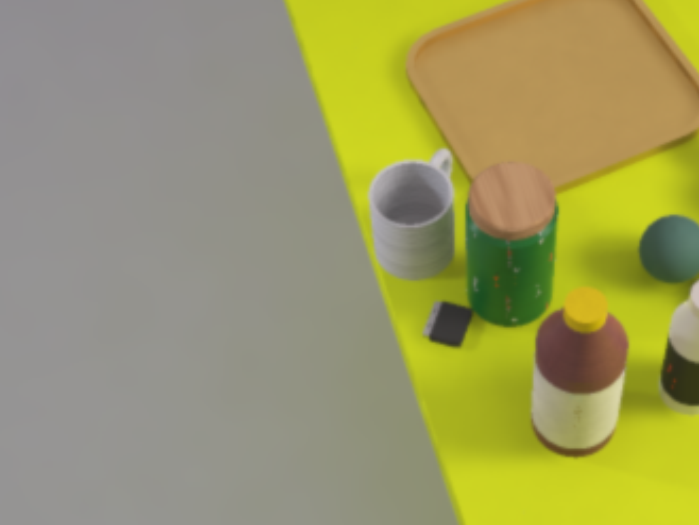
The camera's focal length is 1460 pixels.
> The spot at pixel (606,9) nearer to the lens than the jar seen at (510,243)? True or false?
false
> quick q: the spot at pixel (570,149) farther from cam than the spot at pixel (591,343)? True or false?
true
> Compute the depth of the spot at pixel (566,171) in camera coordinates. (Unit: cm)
130
